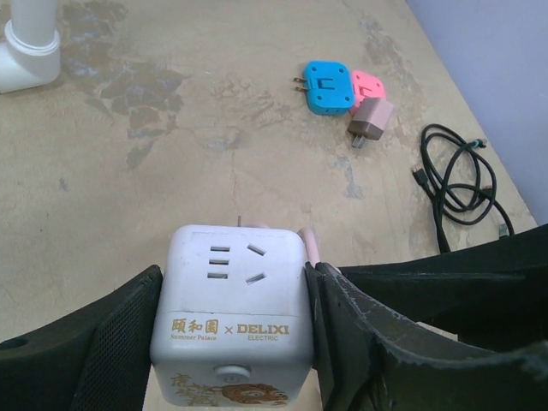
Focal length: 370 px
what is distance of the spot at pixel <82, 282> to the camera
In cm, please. 26.3 cm
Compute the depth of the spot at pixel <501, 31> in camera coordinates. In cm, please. 61.6 cm
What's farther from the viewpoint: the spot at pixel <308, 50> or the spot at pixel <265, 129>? The spot at pixel <308, 50>
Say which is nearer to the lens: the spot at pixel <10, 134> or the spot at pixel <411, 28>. The spot at pixel <10, 134>
